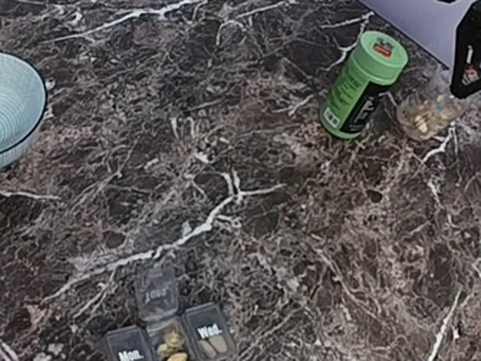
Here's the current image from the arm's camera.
To swap the places of the bottle at pixel (374, 65) and the lid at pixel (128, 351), which way in the image must the bottle at pixel (374, 65) move, right or left?

left

After the lid and the bottle at pixel (374, 65) trade places, the lid ends up on which side of where it started in the image, left or right?

right

If an ultrasonic sensor beside the lens pinged both, which echo would return first: the lid or the bottle at pixel (374, 65)?

the lid

